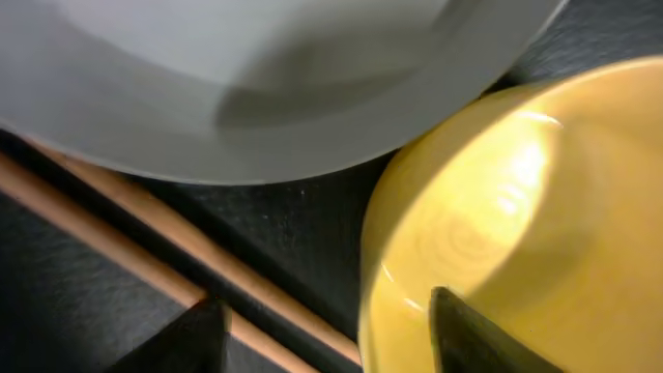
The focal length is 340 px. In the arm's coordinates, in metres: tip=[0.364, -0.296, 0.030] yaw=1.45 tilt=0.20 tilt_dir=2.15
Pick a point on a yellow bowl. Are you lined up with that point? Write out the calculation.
Yellow bowl: pixel (514, 216)
Spot straight below the gripper: (316, 250)
Error right in the picture ~ 0.076 m
Error up in the picture ~ 0.011 m
Picture right, in the arm's axes = (cos(yaw), sin(yaw)) = (cos(1.45), sin(1.45)) = (0.121, 0.993)
Picture up, in the arm's axes = (-sin(yaw), cos(yaw)) = (-0.993, 0.121)
Move = error right * picture right + error up * picture up = 0.076 * (0.121, 0.993) + 0.011 * (-0.993, 0.121) = (-0.002, 0.077) m
Target = tip + move = (0.364, -0.296) + (-0.002, 0.077) = (0.362, -0.219) m
Distance to move = sqrt((-0.002)**2 + 0.077**2) = 0.077 m
Lined up (within 0.02 m)? 0.077 >= 0.02, so no
